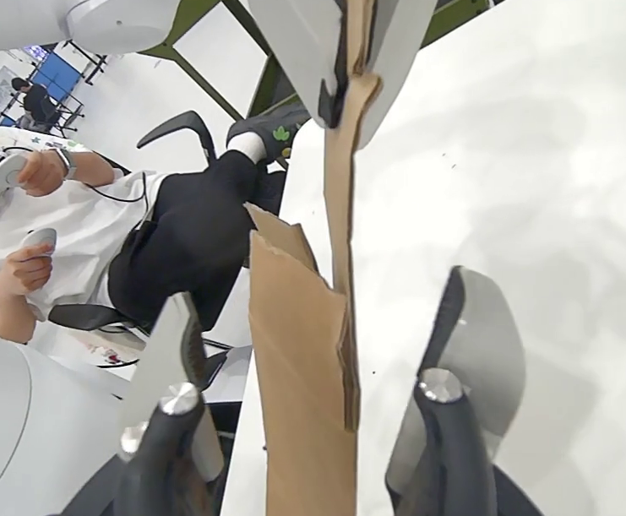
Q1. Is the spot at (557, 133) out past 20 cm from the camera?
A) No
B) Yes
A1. B

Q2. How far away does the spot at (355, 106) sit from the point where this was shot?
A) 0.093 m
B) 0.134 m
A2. A

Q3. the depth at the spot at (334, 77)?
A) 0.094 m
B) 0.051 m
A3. A

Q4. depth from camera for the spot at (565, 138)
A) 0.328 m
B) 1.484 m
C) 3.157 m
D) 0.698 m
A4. A

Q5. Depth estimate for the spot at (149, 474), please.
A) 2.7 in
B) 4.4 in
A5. A

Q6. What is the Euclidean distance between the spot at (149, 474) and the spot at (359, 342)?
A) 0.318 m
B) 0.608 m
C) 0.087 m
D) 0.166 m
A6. A

